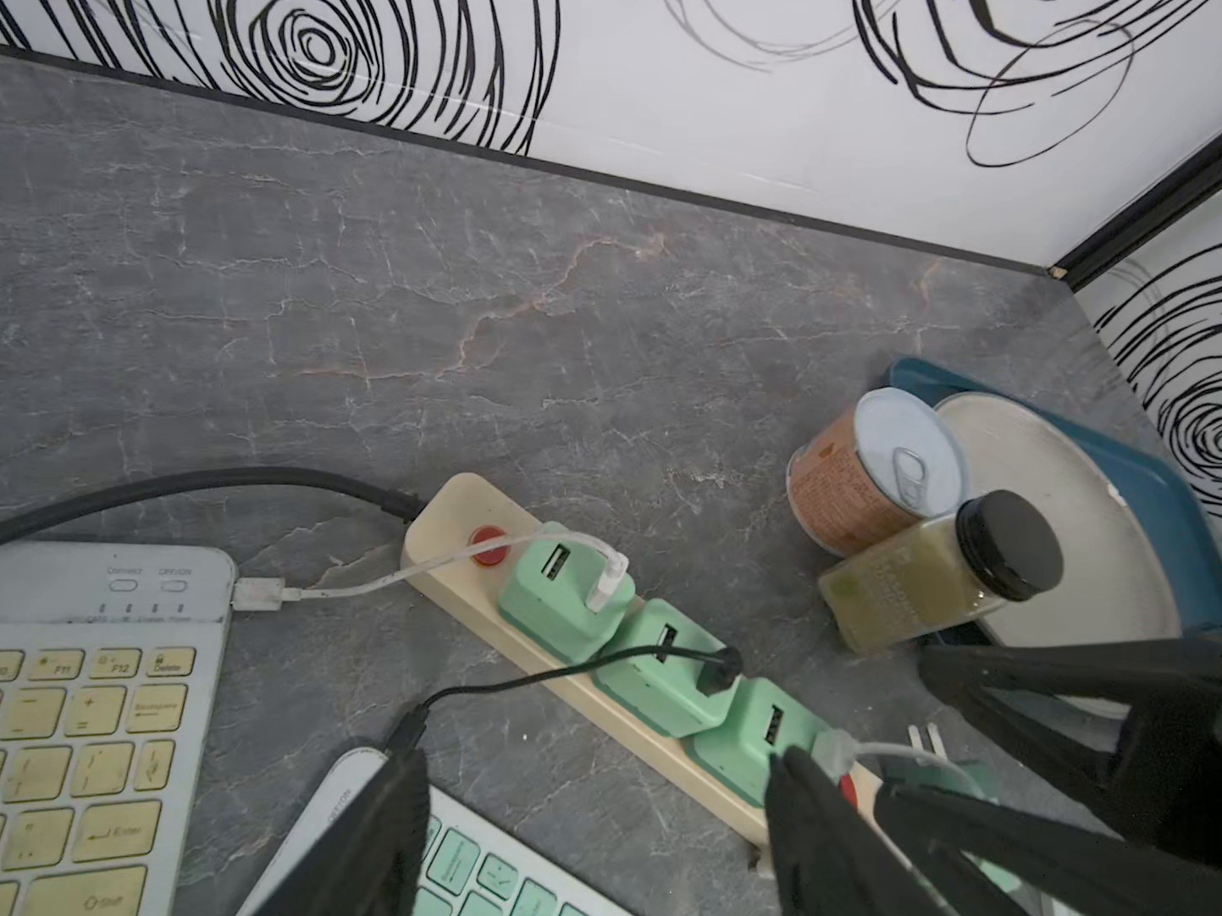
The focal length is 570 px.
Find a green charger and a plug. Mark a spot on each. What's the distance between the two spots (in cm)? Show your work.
Green charger: at (548, 587), depth: about 18.9 cm
Plug: at (655, 686), depth: about 18.7 cm
Difference in the image plane: about 4.6 cm
Depth difference = 18.9 - 18.7 = 0.2 cm
Straight-line distance = sqrt(difference in the image plane^2 + depth difference^2) = sqrt(4.6^2 + 0.2^2) = 4.6 cm
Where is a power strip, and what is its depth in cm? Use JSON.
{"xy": [463, 587], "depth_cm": 22.8}
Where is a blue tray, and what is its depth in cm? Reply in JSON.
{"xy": [1163, 503], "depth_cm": 46.8}
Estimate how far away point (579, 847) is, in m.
0.227
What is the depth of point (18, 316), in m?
0.246
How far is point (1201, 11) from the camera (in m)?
0.422
